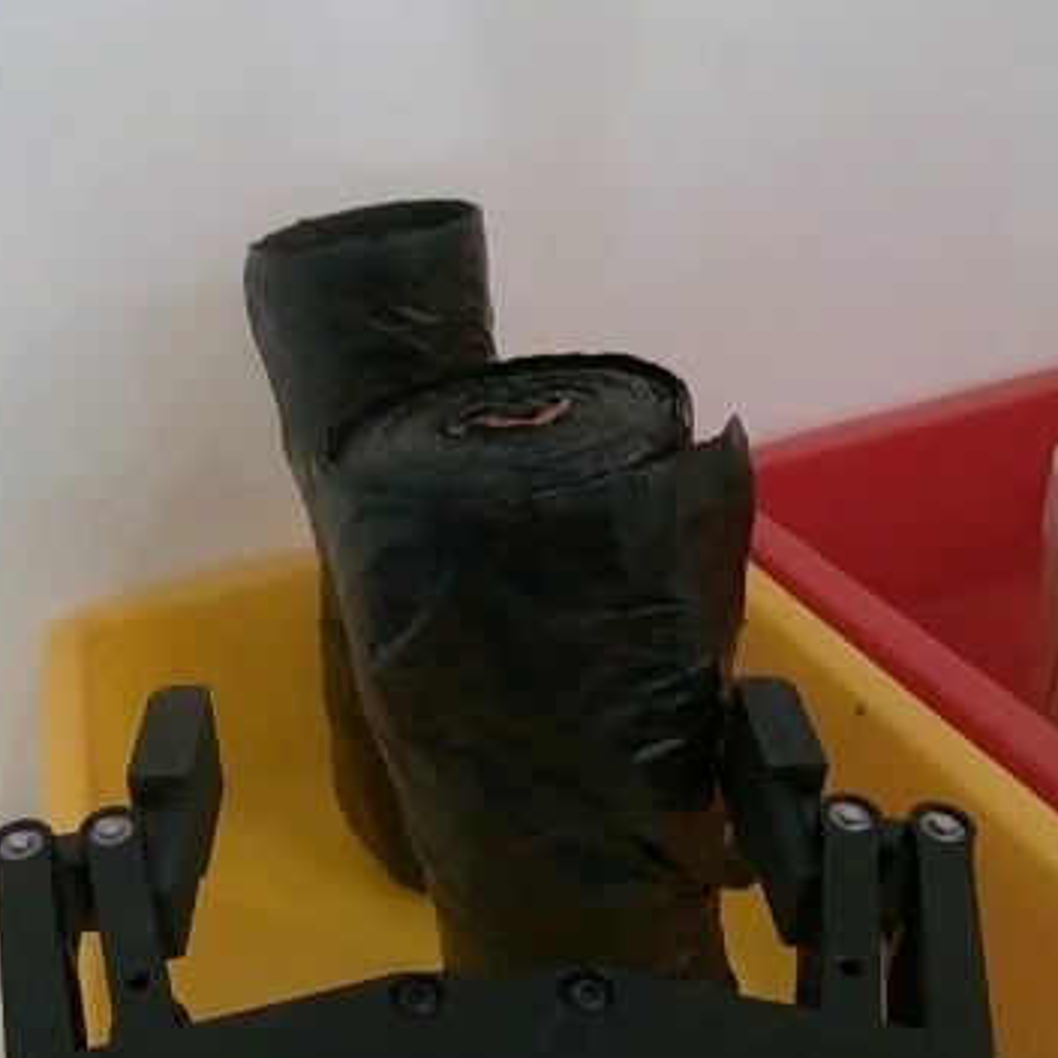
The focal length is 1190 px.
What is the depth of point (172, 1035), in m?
0.113
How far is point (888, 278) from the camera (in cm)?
38.3
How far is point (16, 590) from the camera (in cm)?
36.4
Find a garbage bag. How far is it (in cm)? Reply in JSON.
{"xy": [533, 530], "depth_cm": 14.3}
